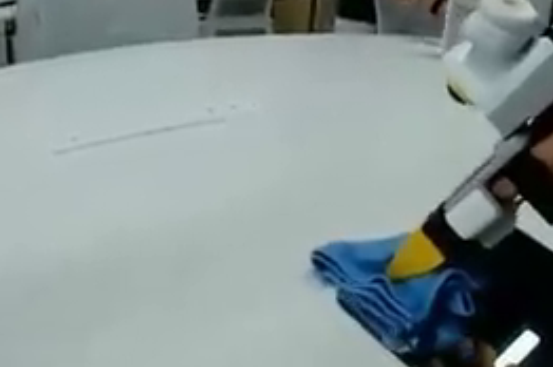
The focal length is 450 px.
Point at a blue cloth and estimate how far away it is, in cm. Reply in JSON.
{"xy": [421, 313], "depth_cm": 28.7}
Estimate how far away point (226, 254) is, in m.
0.371
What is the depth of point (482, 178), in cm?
24.7
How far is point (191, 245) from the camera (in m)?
0.379
